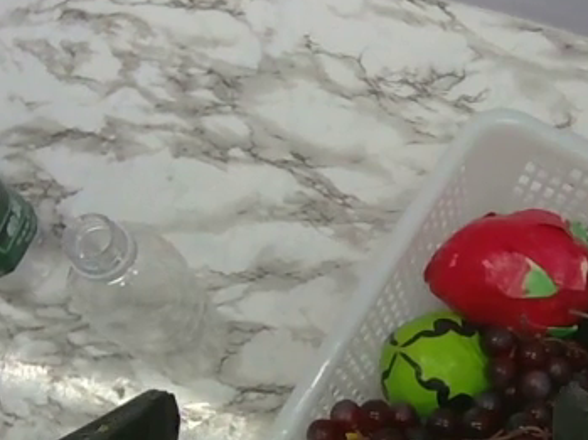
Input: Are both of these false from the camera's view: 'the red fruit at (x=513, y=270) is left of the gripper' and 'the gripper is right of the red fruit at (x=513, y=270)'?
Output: Yes
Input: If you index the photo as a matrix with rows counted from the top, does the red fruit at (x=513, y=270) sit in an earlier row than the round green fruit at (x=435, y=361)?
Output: Yes
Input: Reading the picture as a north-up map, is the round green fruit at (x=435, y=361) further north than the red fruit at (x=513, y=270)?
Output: No
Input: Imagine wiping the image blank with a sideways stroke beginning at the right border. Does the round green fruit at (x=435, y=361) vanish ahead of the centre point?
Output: Yes
